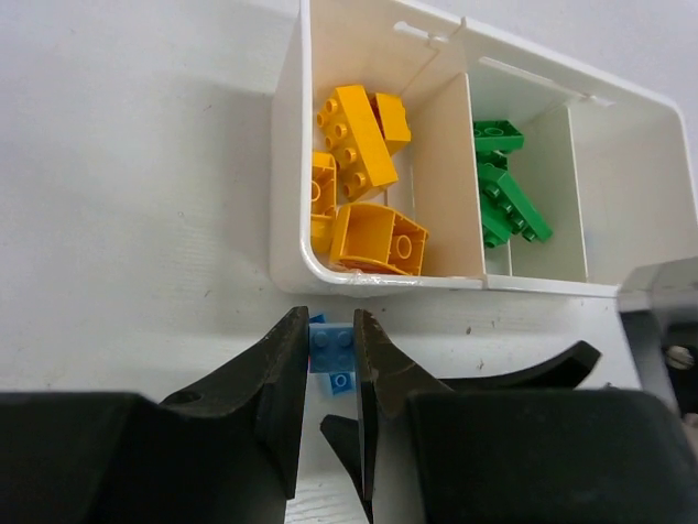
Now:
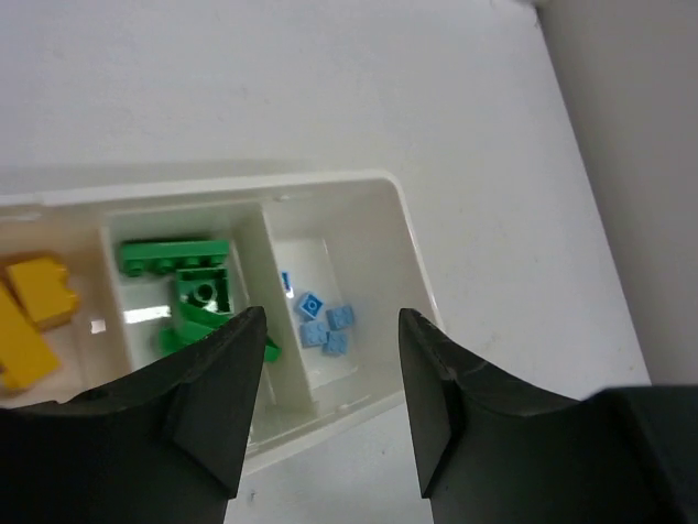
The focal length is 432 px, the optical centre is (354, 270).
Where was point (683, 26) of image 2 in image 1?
out of view
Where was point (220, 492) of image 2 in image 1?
on the gripper
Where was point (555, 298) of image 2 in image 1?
out of view
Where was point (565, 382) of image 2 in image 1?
out of view
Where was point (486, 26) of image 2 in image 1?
out of view
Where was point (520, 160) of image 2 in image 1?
out of view
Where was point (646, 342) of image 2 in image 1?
out of view
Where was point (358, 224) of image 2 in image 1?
[620, 157]
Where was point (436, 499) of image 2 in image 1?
on the gripper
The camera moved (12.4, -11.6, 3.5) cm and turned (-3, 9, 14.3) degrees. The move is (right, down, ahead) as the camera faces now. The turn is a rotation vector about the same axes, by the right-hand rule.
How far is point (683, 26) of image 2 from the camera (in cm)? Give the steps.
In image 1: out of view, so can't triangulate
Depth ≈ 55.5 cm
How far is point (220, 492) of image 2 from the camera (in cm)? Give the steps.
In image 1: it moves with the camera, so can't triangulate
Depth ≈ 9.8 cm
